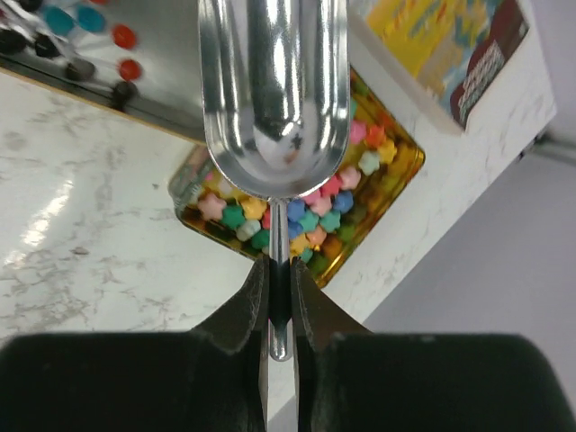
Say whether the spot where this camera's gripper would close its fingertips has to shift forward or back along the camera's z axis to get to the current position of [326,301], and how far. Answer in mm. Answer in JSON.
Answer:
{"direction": "back", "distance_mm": 54}

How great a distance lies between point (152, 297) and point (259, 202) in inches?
5.47

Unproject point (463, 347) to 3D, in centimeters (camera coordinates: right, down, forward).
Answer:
(1.7, 1.3, 3.3)

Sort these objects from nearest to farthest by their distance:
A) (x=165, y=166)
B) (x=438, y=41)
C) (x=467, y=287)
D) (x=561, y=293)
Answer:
(x=165, y=166) < (x=438, y=41) < (x=561, y=293) < (x=467, y=287)

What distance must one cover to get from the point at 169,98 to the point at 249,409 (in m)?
0.25

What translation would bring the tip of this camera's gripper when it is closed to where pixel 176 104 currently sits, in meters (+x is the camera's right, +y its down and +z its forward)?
(-0.081, -0.106, 0.117)

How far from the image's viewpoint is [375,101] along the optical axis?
1.035 ft

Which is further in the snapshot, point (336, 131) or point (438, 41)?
point (438, 41)

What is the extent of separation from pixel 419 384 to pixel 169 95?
27.2 centimetres

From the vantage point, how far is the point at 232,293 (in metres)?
0.38

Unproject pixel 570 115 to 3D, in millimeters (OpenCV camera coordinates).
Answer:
(372, -133, 457)

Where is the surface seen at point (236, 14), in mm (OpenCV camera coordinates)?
(-13, -53, 91)

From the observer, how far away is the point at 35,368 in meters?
0.03

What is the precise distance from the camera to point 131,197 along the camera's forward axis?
0.941ft

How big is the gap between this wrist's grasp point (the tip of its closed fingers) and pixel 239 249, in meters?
0.16

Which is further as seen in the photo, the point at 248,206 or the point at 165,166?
the point at 248,206

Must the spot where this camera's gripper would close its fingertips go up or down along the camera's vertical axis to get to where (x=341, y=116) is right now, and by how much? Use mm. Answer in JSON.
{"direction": "up", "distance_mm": 52}

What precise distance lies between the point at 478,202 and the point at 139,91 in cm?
50.1

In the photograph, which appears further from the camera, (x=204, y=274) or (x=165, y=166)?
(x=204, y=274)

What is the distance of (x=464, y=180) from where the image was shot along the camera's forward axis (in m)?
0.45

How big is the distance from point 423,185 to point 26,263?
40.7cm

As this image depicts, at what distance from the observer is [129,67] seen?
23.4 centimetres

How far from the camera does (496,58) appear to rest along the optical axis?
352 millimetres

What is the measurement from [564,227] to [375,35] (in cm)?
36.7

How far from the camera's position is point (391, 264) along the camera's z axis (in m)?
0.46

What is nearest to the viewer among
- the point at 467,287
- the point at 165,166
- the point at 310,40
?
the point at 310,40

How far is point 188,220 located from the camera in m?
0.27
